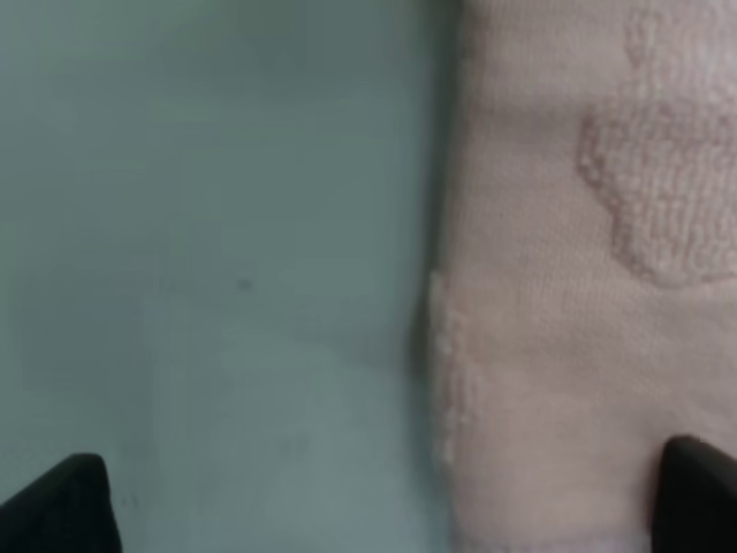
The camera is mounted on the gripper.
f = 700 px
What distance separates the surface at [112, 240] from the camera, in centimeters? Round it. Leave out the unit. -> 13
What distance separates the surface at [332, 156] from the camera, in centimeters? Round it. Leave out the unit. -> 12
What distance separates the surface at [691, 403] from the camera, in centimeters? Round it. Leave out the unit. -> 13
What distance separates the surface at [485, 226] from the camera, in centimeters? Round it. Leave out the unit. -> 12
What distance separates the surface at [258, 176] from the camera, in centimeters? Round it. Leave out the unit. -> 13
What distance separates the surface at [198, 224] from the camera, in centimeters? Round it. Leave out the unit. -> 13
